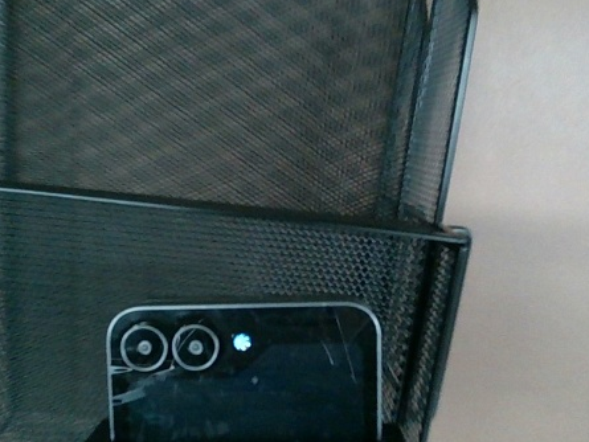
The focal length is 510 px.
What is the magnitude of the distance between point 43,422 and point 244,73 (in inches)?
10.82

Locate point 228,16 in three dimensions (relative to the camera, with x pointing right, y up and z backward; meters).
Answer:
(-0.039, 0.121, -0.312)

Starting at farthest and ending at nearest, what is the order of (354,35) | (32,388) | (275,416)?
1. (32,388)
2. (354,35)
3. (275,416)

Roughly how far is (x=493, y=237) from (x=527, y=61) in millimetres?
114

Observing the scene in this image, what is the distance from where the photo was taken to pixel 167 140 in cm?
32.4

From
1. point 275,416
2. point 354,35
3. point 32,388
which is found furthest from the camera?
point 32,388

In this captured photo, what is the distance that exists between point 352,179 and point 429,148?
91mm

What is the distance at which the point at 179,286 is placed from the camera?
0.335 metres

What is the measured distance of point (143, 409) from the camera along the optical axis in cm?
14.0

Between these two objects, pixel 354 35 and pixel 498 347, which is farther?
pixel 498 347

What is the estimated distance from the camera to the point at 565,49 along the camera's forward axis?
0.329 metres

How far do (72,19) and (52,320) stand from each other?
190 millimetres

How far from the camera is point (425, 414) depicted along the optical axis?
0.715 feet

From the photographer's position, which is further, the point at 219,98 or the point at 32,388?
the point at 32,388

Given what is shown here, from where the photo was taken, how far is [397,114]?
32.4 centimetres

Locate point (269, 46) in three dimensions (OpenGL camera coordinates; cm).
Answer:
(-1.5, 10.5, -31.7)

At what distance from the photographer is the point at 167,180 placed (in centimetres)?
32.8

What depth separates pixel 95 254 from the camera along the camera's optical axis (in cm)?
32.8

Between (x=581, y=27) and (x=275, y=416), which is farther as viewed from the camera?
(x=581, y=27)

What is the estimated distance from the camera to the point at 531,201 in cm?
34.5

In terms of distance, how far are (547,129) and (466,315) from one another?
0.135m

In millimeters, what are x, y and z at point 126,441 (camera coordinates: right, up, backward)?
(-48, -62, -140)

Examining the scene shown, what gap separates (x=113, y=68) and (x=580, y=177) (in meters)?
0.308
